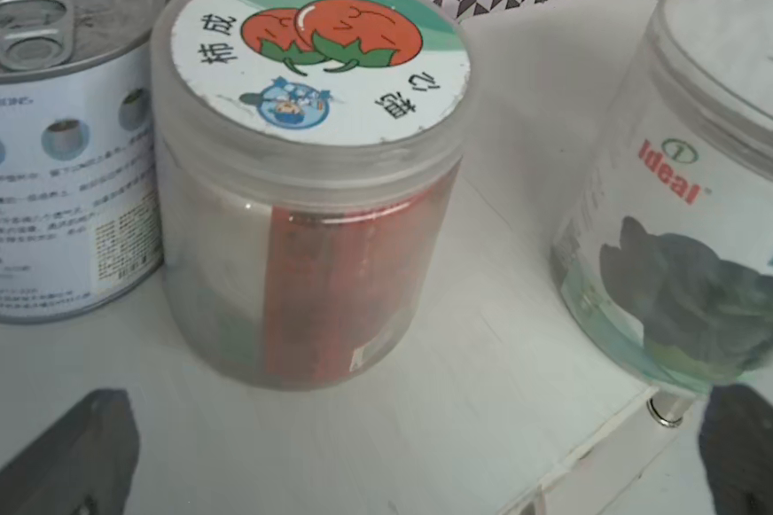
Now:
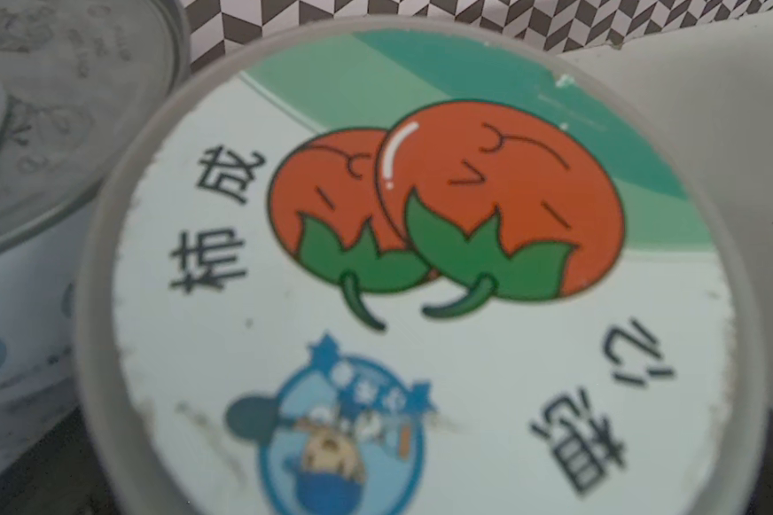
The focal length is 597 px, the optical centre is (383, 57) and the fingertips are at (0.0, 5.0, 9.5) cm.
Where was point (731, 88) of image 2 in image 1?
[541, 42]
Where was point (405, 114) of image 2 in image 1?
[308, 3]
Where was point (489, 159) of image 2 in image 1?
[354, 20]
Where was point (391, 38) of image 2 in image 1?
out of view
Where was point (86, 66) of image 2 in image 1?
out of view
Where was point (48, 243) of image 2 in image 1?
[122, 64]
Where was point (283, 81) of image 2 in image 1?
out of view
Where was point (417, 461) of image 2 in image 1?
[326, 110]
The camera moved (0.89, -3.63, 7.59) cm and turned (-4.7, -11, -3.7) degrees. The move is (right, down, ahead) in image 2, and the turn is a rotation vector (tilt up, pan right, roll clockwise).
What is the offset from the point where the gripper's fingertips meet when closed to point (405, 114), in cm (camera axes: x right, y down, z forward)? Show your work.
Match in image 1: (308, 3)
Lens distortion: small
Without the rotation = (308, 3) rotated by (4.7, 11, 3.7) degrees = (428, -48)
Disparity in y = -48 - 114 = -162 px
Pixels from centre = -48 - 57 = -105 px
Depth = (focal length * move down - pixels from centre * move ahead) / disparity = (597 * (-3.63) - (-105) * 7.59) / (-162) = (-2167.11 - (-796.95)) / (-162) = -1370.16 / (-162) = 8.5 cm
Right of the camera = (x - centre x) * depth / focal length = (405 - 383) * 8.5 / 597 = 0.3 cm
Down from the camera = (y - centre y) * depth / focal length = (114 - 57) * 8.5 / 597 = 0.8 cm
Offset = (right, down, depth) - fingertips = (0.3, 0.8, 8.5) - (0.0, 5.0, 9.5) = (0.3, -4.2, -1.0) cm
Is that point where the fingertips would close? no
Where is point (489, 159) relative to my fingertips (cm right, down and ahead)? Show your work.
Match in image 1: (354, 20)
Lens distortion: small
Without the rotation = (354, 20) rotated by (4.7, 11, 3.7) degrees = (474, -28)
Disparity in y = -28 - 159 = -187 px
Pixels from centre = -28 - 57 = -85 px
Depth = (focal length * move down - pixels from centre * move ahead) / disparity = (597 * (-3.63) - (-85) * 7.59) / (-187) = (-2167.11 - (-645.15)) / (-187) = -1521.96 / (-187) = 8.1 cm
Right of the camera = (x - centre x) * depth / focal length = (489 - 383) * 8.1 / 597 = 1.4 cm
Down from the camera = (y - centre y) * depth / focal length = (159 - 57) * 8.1 / 597 = 1.4 cm
Offset = (right, down, depth) - fingertips = (1.4, 1.4, 8.1) - (0.0, 5.0, 9.5) = (1.4, -3.6, -1.4) cm
Is that point where the fingertips would close? no
